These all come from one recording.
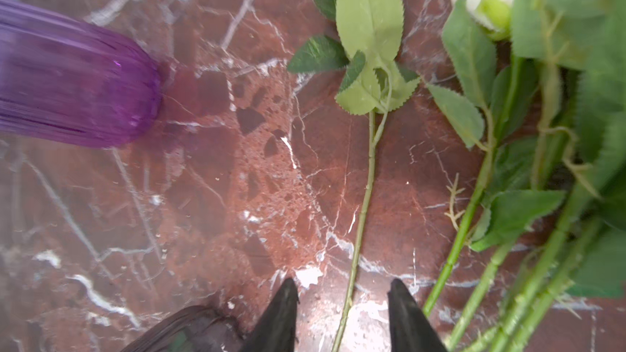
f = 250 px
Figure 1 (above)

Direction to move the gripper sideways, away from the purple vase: right.
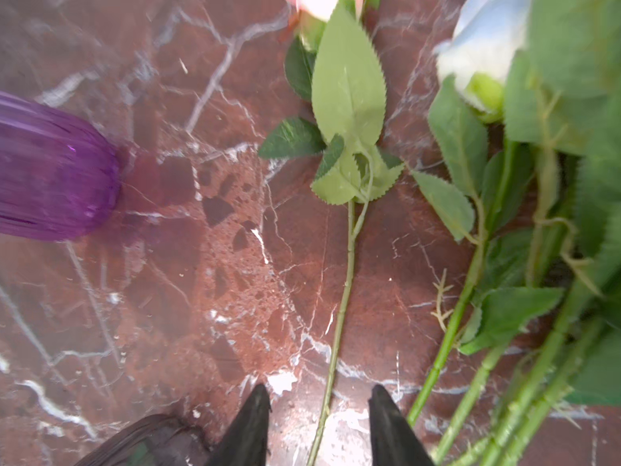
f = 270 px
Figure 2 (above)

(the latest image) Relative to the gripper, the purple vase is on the left.
